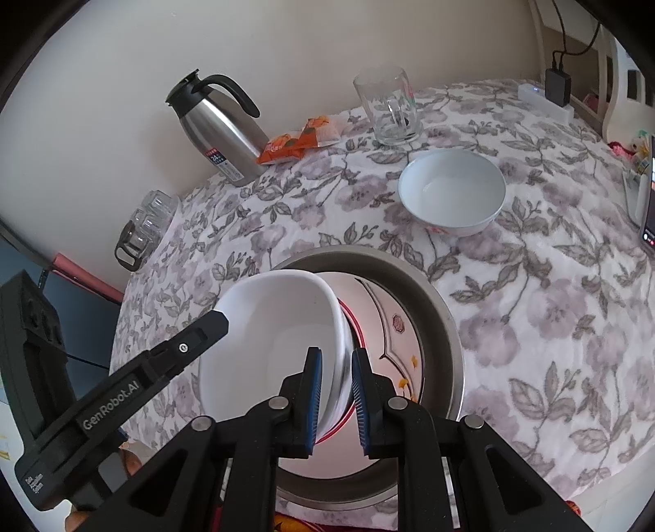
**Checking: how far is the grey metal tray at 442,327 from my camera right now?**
164 mm

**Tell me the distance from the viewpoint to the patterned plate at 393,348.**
194 mm

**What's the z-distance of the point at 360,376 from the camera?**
91 mm

